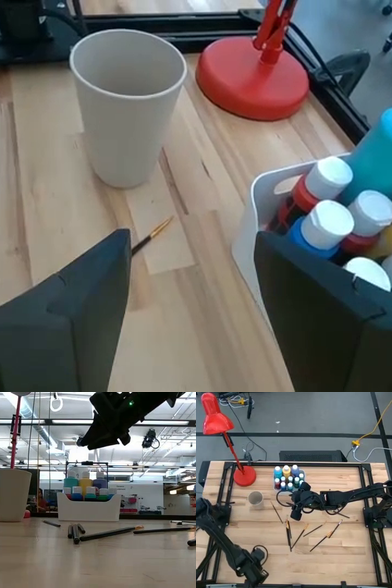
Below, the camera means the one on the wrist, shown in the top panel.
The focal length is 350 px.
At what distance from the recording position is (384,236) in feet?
0.85

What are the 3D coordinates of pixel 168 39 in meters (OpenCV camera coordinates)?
(-0.039, -0.214, 0.479)

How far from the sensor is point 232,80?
434 mm

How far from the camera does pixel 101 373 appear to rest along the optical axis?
0.248 feet

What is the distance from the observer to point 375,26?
2656mm

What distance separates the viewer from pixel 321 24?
2532 millimetres

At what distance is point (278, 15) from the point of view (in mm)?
406

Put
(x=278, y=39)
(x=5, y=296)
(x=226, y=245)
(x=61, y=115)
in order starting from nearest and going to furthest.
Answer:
1. (x=5, y=296)
2. (x=226, y=245)
3. (x=61, y=115)
4. (x=278, y=39)

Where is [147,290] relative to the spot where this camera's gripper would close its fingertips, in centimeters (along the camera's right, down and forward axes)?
(-4.1, 5.8, 17.6)

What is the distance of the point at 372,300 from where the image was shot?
66 mm

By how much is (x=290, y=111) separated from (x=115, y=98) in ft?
0.89

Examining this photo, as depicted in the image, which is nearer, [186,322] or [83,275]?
[83,275]

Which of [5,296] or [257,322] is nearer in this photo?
[5,296]

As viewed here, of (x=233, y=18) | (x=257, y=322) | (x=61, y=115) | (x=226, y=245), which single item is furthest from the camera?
(x=233, y=18)

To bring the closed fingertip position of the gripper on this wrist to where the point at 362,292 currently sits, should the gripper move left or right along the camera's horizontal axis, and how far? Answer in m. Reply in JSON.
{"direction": "right", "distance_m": 0.031}

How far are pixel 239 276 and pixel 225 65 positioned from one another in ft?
0.90

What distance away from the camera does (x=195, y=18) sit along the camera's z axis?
52.3 centimetres

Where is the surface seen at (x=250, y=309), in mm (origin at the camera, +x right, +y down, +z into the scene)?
(44, 94, 295)

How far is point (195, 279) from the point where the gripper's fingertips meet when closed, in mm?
198

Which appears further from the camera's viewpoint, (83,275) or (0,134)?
(0,134)

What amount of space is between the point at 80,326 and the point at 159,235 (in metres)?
0.26

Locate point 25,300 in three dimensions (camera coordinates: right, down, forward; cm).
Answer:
(-3.1, 1.9, 6.2)

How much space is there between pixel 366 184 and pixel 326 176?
3.2cm

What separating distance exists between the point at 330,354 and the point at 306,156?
0.37m

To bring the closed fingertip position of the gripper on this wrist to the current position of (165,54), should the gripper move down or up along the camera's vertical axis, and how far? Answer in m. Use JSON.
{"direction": "up", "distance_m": 0.133}

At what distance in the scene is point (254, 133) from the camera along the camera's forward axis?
1.399 feet

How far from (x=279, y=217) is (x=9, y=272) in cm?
22.8
